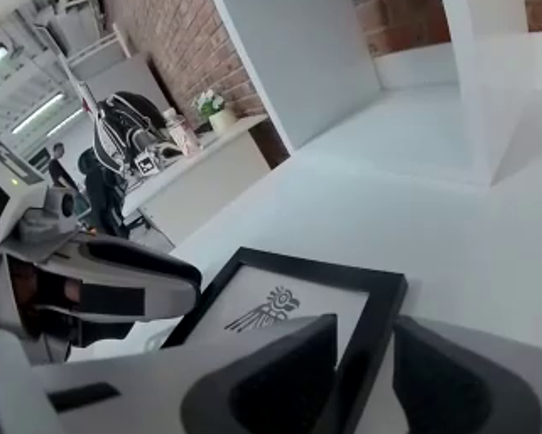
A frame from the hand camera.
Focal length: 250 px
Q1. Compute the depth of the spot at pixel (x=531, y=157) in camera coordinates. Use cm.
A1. 13.0 cm

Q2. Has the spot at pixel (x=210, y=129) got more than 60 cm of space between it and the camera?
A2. yes

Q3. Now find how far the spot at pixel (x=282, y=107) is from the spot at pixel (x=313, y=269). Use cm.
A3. 25.0 cm

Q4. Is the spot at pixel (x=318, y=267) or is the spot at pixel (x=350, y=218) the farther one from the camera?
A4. the spot at pixel (x=350, y=218)

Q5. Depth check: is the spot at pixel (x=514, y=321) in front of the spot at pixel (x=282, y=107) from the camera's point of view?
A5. yes

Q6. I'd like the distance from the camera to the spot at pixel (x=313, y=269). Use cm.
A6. 16.8 cm

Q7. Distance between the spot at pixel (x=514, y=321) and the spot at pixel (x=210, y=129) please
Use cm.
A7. 148.9 cm

